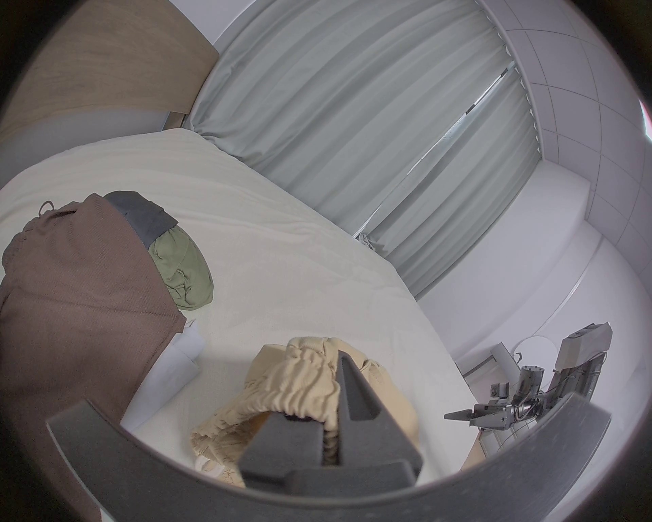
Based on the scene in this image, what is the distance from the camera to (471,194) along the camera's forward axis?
4.403 ft

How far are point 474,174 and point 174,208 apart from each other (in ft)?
6.68

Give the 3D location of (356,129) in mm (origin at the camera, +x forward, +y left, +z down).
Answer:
(928, -189, -817)

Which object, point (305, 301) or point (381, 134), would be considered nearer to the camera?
point (305, 301)

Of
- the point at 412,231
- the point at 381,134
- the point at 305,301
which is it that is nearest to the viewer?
the point at 305,301

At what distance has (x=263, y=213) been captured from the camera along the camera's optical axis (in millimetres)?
608

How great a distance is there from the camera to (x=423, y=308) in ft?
6.69

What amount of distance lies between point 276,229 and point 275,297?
11.71 inches

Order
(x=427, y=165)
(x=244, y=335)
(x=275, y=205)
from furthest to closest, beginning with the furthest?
(x=427, y=165) → (x=275, y=205) → (x=244, y=335)

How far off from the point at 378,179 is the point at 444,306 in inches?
67.58

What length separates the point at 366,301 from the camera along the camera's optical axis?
0.65 metres

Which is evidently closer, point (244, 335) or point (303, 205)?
point (244, 335)

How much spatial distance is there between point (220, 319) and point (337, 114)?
3.816ft

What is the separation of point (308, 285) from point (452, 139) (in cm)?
153.8

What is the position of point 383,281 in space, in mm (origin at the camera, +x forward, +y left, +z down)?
(1026, -348, 118)

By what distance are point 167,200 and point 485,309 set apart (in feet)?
8.56

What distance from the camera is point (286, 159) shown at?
0.98 meters

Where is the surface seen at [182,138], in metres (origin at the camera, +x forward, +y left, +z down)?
(0.574, 0.675, -0.579)

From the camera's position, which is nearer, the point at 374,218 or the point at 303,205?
the point at 303,205

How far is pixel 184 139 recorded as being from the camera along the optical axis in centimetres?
58.3

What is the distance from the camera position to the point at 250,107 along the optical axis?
0.74m

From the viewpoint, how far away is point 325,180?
3.667 ft

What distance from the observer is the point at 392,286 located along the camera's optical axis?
1077 mm
